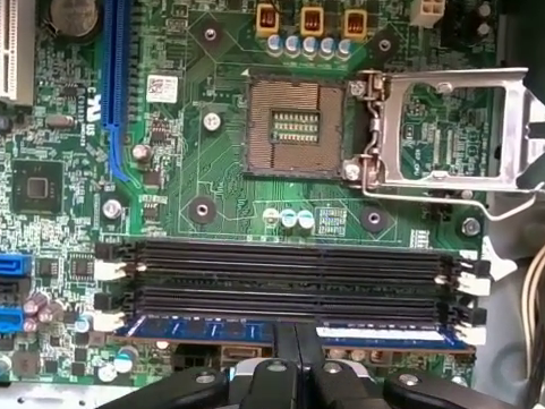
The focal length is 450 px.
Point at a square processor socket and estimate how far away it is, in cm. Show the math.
Location: (296, 114)
Endpoints: (292, 175), (297, 79)
Apparent size = √((297 - 292)² + (175 - 79)²) = 96 px
Real size ≈ 4.1 cm
Depth = focal length · real size / apparent size = 450 · 4.1 / 96 = 19.2 cm
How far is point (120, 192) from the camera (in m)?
0.195
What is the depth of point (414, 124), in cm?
19.5
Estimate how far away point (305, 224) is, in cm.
18.8
